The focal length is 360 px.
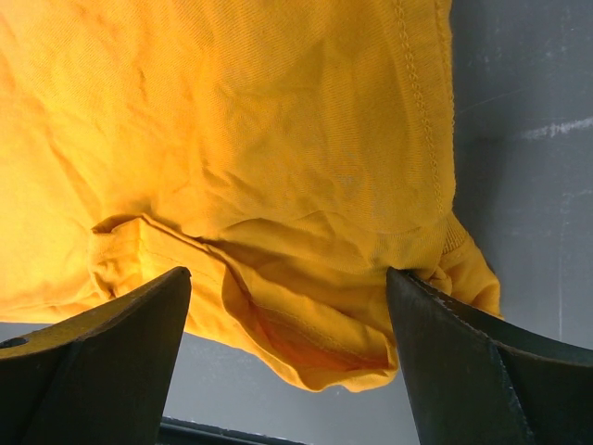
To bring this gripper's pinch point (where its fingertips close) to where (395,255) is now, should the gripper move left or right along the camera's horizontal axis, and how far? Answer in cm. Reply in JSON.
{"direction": "right", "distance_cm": 3.8}

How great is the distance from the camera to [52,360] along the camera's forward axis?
0.063 metres

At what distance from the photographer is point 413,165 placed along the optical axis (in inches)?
4.13

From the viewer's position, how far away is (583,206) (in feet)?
0.396

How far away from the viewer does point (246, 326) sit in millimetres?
158

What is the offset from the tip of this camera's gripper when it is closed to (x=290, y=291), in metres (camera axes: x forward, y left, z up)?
(0.006, -0.001, -0.008)

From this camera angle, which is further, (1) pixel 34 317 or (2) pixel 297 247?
(1) pixel 34 317

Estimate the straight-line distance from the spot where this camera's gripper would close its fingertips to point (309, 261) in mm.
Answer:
11

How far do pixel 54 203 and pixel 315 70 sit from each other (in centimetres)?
16.8

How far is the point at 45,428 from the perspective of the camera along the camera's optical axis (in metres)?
0.064

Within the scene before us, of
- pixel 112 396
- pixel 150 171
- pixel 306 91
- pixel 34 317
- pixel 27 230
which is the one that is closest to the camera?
pixel 112 396

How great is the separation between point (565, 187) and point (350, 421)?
0.556ft

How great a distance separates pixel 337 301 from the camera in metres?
0.153

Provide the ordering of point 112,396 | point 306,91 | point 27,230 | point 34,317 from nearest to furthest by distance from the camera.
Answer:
1. point 112,396
2. point 306,91
3. point 27,230
4. point 34,317

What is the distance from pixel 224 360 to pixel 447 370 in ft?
0.561

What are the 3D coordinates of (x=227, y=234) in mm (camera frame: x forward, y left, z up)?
(158, 30, -4)

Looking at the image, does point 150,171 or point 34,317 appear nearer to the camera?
point 150,171

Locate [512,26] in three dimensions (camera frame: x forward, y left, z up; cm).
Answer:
(10.7, -6.5, 5.9)

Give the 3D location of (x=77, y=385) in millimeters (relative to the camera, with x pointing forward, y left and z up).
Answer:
(70, 43, -31)

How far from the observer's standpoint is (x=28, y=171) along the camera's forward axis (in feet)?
0.625

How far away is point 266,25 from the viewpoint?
0.103m

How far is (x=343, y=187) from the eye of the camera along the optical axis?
120 mm

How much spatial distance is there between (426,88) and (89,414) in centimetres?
11.0

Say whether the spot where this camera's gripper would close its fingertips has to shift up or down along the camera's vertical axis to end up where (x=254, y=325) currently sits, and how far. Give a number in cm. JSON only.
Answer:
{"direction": "down", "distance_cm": 2.4}

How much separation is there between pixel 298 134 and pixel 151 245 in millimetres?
95

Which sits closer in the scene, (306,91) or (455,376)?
(455,376)

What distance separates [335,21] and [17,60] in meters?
0.137
